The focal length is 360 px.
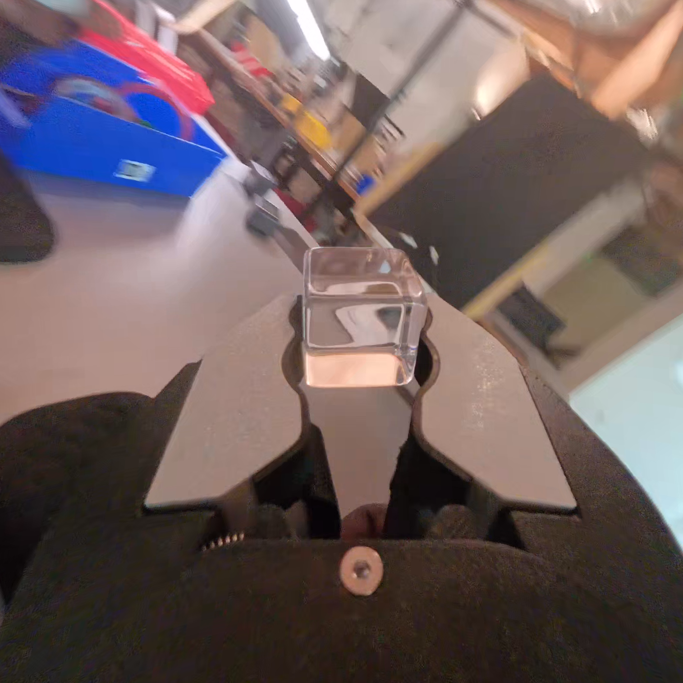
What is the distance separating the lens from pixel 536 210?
2.033 feet

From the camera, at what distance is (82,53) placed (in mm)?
535

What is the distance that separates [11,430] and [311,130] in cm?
251.7

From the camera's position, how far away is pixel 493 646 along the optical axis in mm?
45

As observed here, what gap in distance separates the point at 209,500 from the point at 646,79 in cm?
331.3

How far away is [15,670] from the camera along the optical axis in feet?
0.160

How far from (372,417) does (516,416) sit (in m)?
0.492

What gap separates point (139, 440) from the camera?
0.248 feet

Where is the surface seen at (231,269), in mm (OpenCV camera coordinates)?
(-174, -118, 586)

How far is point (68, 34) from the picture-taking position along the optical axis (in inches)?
8.12

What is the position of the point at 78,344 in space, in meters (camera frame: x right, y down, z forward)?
(-0.229, 0.000, 0.332)

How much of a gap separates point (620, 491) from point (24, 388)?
356 mm

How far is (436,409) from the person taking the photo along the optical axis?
80mm

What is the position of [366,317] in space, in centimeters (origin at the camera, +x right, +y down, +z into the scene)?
(0.8, -0.8, 11.2)

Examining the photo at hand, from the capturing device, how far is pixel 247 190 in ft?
2.799

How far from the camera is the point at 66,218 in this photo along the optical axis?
0.424 m

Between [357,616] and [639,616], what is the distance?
38 millimetres

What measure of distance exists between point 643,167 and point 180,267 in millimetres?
763
